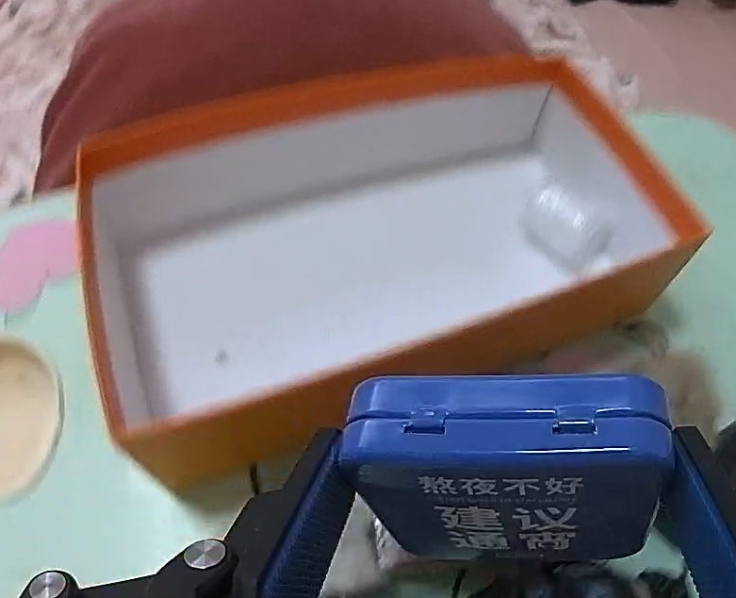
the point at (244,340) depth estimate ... 25 centimeters
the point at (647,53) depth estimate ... 74 centimeters
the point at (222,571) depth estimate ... 8 centimeters
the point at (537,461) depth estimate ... 9 centimeters
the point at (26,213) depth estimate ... 28 centimeters
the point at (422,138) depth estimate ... 28 centimeters
